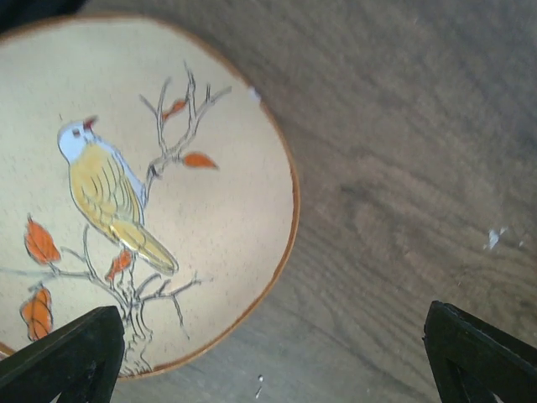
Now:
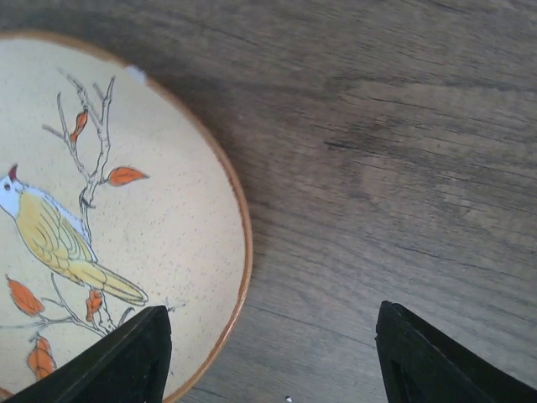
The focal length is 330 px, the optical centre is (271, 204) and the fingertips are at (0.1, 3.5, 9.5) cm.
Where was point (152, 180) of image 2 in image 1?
[221, 172]
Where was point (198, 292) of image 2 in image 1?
[229, 270]
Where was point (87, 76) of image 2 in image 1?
[205, 77]
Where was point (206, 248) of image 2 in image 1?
[249, 235]
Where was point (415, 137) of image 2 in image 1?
[390, 199]
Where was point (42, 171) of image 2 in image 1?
[121, 132]
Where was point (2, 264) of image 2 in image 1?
[30, 204]
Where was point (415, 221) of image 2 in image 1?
[378, 252]
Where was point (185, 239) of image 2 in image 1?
[231, 225]
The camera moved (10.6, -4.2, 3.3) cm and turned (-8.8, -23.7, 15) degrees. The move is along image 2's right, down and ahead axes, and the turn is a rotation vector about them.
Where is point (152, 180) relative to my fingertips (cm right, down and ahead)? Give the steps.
In image 1: (221, 172)
Lens distortion: small
Without the rotation = (221, 172) rotated by (8.8, 23.7, -15) degrees = (345, 115)
Parallax in x = 345 - 152 = 193 px
Pixels from centre = 345 - 271 = 74 px
Depth = (focal length * move right - pixels from centre * move ahead) / parallax = (330 * 10.6 - 74 * 3.3) / 193 = (3498 - 244.2) / 193 = 3253.8 / 193 = 16.9 cm
Right of the camera = (x - centre x) * depth / focal length = (152 - 271) * 16.9 / 330 = -6.1 cm
Down from the camera = (y - centre y) * depth / focal length = (180 - 204) * 16.9 / 330 = -1.2 cm
From the fingertips = (right, down, depth) - fingertips = (-6.1, -1.2, 16.9) - (0.1, 3.5, 9.5) = (-6.2, -4.7, 7.4) cm
Is that point where the fingertips would close? no
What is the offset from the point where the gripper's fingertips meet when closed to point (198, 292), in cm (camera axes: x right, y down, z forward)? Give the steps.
In image 1: (229, 270)
Lens distortion: small
Without the rotation = (229, 270) rotated by (8.8, 23.7, -15) degrees = (379, 210)
Parallax in x = 379 - 198 = 181 px
Pixels from centre = 379 - 271 = 108 px
Depth = (focal length * move right - pixels from centre * move ahead) / parallax = (330 * 10.6 - 108 * 3.3) / 181 = (3498 - 356.4) / 181 = 3141.6 / 181 = 17.4 cm
Right of the camera = (x - centre x) * depth / focal length = (198 - 271) * 17.4 / 330 = -3.8 cm
Down from the camera = (y - centre y) * depth / focal length = (292 - 204) * 17.4 / 330 = 4.6 cm
From the fingertips = (right, down, depth) - fingertips = (-3.8, 4.6, 17.4) - (0.1, 3.5, 9.5) = (-3.9, 1.1, 7.9) cm
Is that point where the fingertips would close? no
